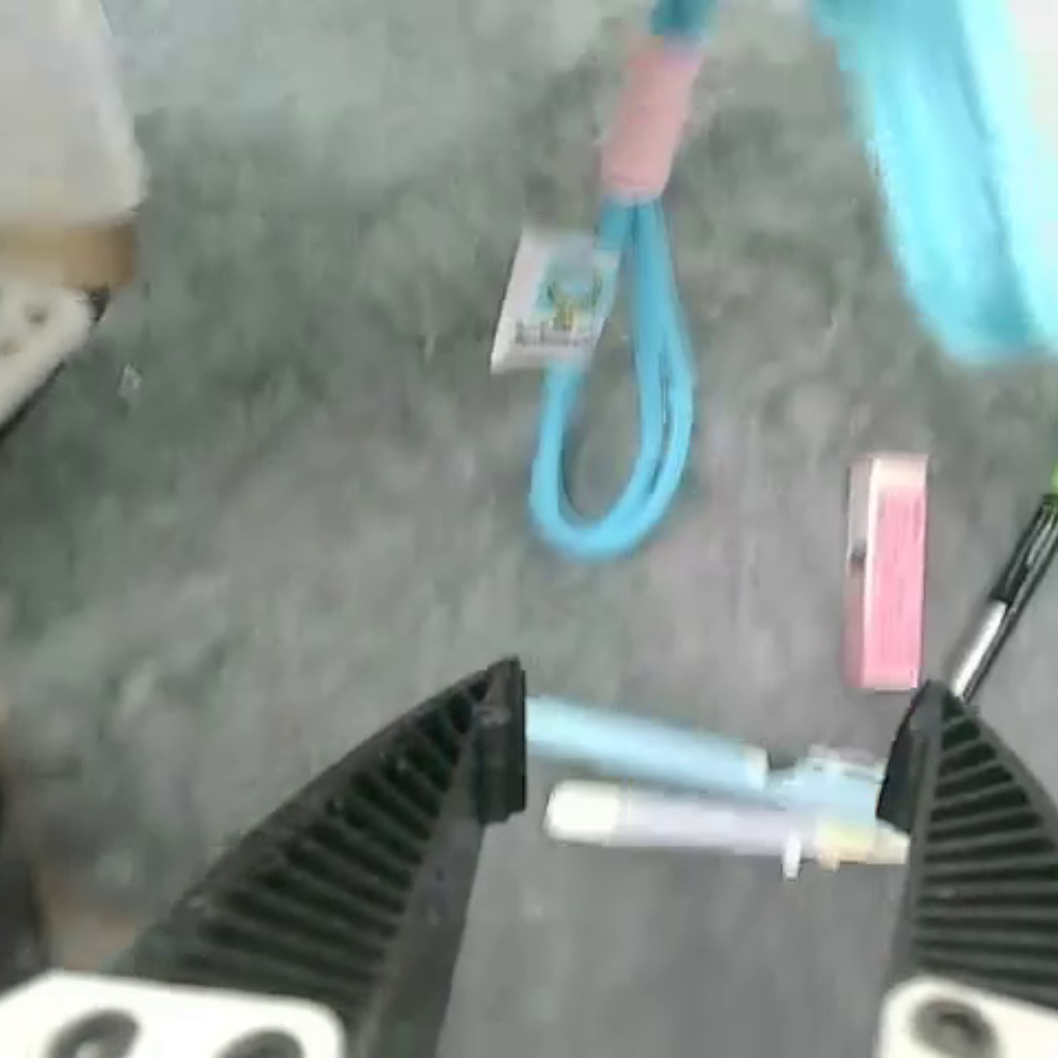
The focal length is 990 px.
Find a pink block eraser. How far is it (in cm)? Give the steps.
Position in the image: (884, 569)
Edge pixels: (882, 689), (889, 453)
Apparent span = √((889 - 882)² + (689 - 453)²) = 236 px
Actual span ≈ 6.3 cm
Depth = focal length × actual span / apparent span = 990 × 6.3 / 236 = 26.4 cm
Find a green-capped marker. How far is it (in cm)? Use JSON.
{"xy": [1045, 532], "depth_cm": 28.5}
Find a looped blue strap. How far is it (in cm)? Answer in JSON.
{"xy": [616, 422], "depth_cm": 26.1}
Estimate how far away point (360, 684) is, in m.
0.24
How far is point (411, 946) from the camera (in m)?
0.09
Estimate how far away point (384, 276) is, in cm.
25.0
